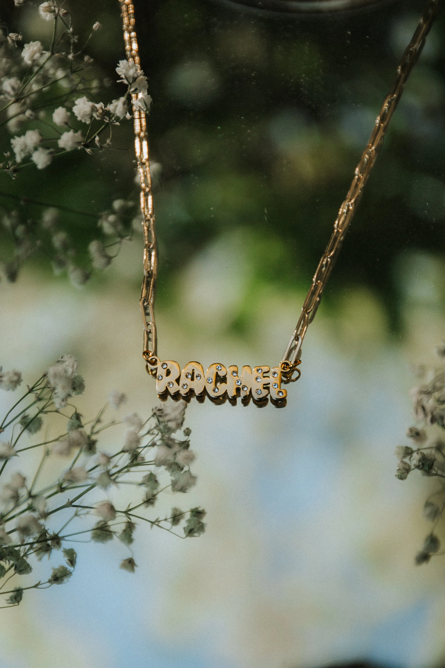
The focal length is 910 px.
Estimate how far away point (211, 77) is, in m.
0.259
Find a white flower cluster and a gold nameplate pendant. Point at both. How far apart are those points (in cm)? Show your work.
White flower cluster: pixel (65, 380), depth: about 21.8 cm
Gold nameplate pendant: pixel (221, 381), depth: about 22.1 cm
Offset in the image plane: about 3.7 cm
Depth offset = 22.1 - 21.8 = 0.3 cm
Distance = sqrt(offset in the image plane^2 + depth offset^2) = sqrt(3.7^2 + 0.3^2) = 3.7 cm
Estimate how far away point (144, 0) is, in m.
0.269
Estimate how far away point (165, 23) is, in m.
0.265
